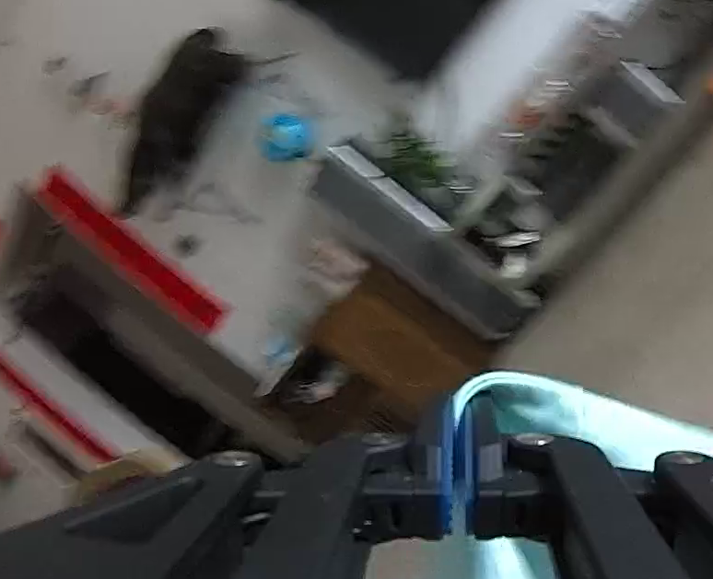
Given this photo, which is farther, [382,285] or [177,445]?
[177,445]

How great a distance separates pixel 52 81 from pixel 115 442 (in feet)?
6.614

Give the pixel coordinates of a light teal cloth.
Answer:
(599, 423)

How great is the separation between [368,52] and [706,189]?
49.28 inches

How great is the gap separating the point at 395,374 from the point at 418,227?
0.545 metres

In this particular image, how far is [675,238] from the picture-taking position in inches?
72.45

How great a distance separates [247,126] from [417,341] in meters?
1.062

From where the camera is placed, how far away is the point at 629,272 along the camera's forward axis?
1988 mm

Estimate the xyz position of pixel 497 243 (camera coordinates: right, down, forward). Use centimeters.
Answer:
(51.2, -16.7, 246.5)

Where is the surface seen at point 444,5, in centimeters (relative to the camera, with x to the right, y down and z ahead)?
(28.3, -97.5, 221.0)

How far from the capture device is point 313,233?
9.036 ft

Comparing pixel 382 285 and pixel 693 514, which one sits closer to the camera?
pixel 693 514

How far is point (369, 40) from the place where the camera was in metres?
2.331

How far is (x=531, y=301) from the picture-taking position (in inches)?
96.81

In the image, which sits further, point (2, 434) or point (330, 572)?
point (2, 434)

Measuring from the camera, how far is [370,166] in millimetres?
2447

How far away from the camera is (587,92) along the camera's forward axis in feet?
7.114

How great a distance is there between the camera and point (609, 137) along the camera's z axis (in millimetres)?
2178
